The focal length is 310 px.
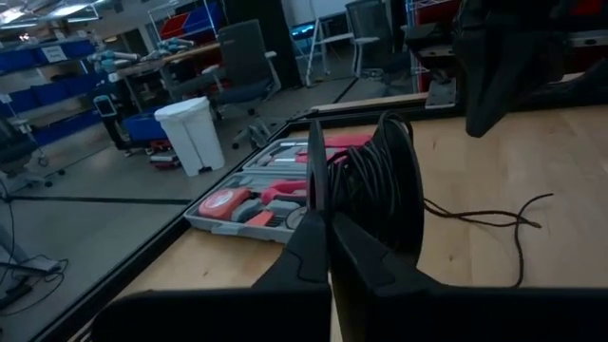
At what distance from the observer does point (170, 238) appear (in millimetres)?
392

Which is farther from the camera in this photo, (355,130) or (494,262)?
(355,130)

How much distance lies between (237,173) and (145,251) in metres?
0.18

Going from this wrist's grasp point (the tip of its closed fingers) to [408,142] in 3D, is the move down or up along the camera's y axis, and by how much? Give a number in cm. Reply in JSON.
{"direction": "up", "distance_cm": 3.2}

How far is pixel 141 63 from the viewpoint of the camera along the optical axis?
3.22 meters

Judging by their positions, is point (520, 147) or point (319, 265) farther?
point (520, 147)

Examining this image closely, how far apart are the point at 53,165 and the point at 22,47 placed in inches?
69.92

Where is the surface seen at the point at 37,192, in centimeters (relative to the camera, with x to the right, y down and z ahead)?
(-297.4, 20.9, 336.9)

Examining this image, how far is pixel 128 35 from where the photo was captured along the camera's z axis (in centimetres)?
497.0

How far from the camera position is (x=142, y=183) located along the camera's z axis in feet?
9.35

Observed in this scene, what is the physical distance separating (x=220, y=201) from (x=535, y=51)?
0.36 meters

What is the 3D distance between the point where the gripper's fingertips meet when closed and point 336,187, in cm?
1.6

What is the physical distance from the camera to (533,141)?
404mm

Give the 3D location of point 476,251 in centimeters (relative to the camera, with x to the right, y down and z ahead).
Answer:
(15.0, 6.8, 26.8)

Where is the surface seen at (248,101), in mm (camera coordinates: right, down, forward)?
(-559, -704, 2991)

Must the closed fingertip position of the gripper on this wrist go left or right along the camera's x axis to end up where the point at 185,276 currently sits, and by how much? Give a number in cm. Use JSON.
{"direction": "left", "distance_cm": 13.9}

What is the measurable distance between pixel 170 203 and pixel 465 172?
90.71 inches

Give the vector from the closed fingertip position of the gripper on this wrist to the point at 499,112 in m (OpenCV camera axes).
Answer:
(0.142, -0.067, 0.130)

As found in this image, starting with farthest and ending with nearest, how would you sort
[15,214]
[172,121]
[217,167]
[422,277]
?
[15,214] → [217,167] → [172,121] → [422,277]

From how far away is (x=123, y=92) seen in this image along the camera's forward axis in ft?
11.07

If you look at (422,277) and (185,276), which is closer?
(422,277)

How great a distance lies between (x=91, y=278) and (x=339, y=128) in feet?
5.83

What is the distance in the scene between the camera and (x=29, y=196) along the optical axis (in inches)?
130.72

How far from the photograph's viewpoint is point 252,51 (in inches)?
119.79

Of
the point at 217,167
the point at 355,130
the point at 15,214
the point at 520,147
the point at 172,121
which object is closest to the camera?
the point at 520,147

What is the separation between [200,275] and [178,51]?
3779 mm

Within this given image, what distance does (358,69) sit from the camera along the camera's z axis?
3073 mm
